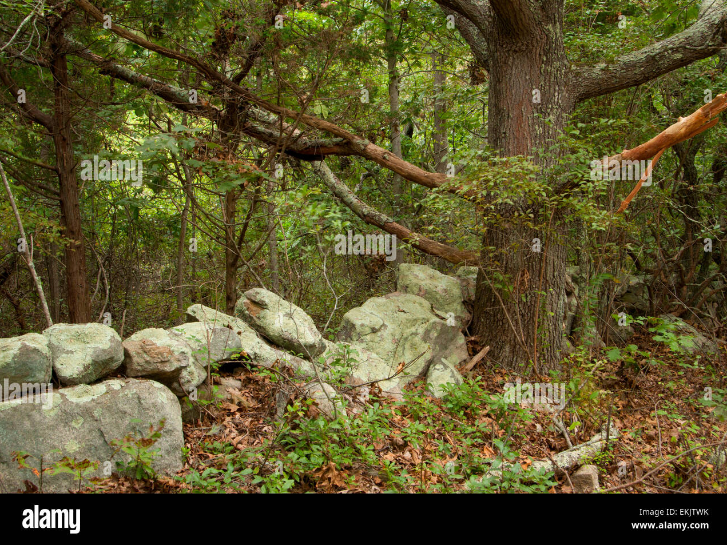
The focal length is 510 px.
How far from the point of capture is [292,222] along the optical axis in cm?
702

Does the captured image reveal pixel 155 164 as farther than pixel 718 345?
No

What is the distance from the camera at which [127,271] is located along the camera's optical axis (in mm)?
8242

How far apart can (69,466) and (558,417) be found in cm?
426

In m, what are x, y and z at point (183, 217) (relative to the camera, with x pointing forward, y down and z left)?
(6.53, -0.70, 2.31)

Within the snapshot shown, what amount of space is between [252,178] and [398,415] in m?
2.85

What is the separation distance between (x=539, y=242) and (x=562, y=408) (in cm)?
199

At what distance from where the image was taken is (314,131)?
7.30m

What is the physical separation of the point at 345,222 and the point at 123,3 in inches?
142

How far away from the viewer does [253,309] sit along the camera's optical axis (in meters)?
5.55

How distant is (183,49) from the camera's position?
5841mm

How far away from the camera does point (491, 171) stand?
5311 millimetres

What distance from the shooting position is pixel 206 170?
5.35 m

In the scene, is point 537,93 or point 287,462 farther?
point 537,93

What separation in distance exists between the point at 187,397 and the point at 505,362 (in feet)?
13.3

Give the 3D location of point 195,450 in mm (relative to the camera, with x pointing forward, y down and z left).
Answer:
(3876, 1358, 1279)

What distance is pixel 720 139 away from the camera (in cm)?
756

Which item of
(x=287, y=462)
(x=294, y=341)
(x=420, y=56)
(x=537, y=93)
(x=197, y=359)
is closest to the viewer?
(x=287, y=462)

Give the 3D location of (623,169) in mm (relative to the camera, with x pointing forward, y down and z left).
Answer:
(5836, -1183, -2993)

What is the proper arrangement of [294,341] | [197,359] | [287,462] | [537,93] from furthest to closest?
1. [537,93]
2. [294,341]
3. [197,359]
4. [287,462]

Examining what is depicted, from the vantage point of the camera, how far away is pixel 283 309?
5.54 meters

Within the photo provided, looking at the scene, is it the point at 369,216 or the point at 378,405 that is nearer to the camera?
the point at 378,405

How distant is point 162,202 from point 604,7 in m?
7.68
